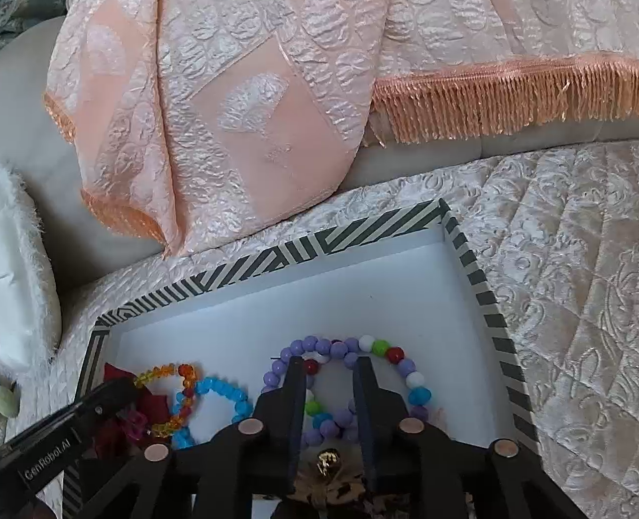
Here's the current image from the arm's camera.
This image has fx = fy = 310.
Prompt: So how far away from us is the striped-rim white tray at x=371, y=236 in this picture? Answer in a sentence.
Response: The depth of the striped-rim white tray at x=371, y=236 is 19.4 cm.

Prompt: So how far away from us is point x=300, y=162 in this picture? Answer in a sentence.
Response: The depth of point x=300, y=162 is 23.6 cm.

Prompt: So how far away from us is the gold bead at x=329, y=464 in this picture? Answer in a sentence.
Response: The depth of the gold bead at x=329, y=464 is 12.5 cm.

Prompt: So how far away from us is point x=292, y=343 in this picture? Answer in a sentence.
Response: The depth of point x=292, y=343 is 18.2 cm.

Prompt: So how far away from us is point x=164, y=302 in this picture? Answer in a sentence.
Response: The depth of point x=164, y=302 is 24.1 cm.

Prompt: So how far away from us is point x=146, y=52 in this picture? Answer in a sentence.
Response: The depth of point x=146, y=52 is 19.5 cm.

